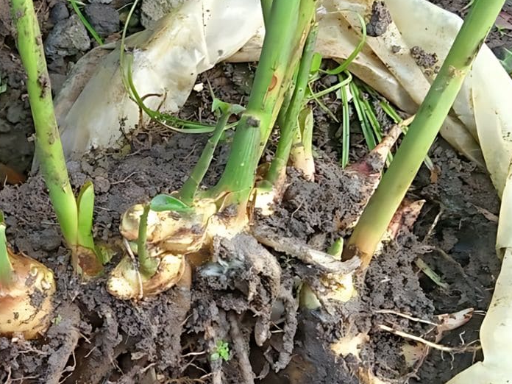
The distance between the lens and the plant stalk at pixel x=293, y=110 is 0.341 m.
